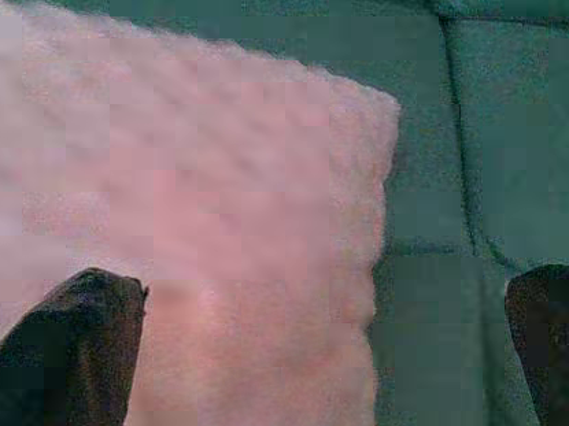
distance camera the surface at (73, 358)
6.7 centimetres

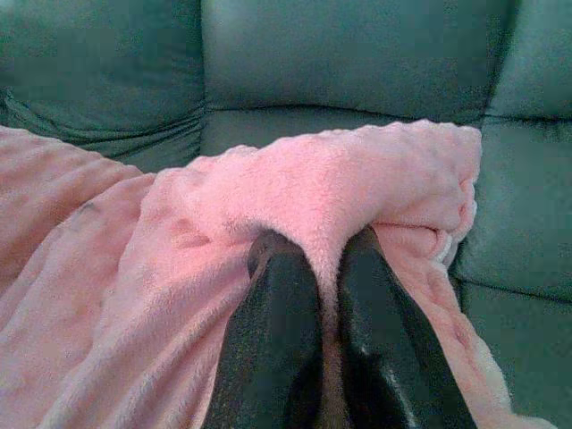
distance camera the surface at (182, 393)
8.1 centimetres

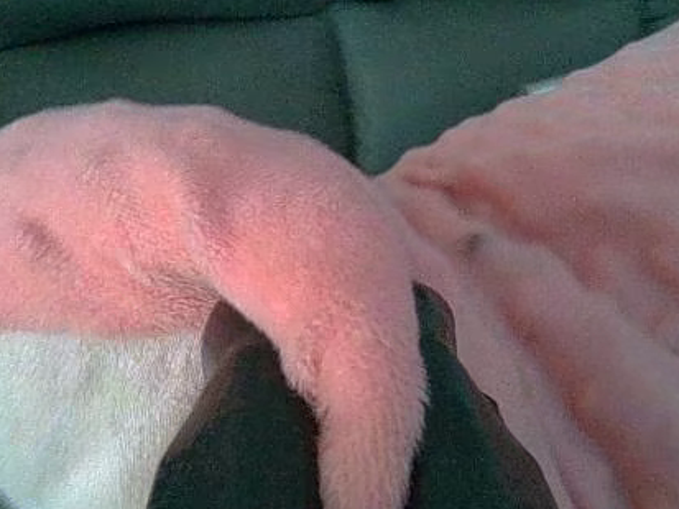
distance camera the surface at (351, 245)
7.4 centimetres

